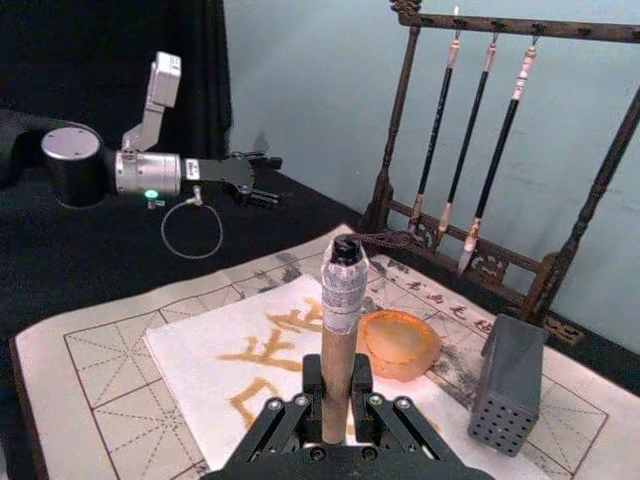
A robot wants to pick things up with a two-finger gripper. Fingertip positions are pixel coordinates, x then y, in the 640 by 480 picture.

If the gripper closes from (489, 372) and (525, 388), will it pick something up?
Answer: No

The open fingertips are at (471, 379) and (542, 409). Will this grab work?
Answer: Yes

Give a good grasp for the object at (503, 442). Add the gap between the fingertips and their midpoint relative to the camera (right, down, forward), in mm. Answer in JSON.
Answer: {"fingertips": [[473, 365], [543, 396]], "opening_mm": 65, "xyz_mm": [184, 136, 379]}

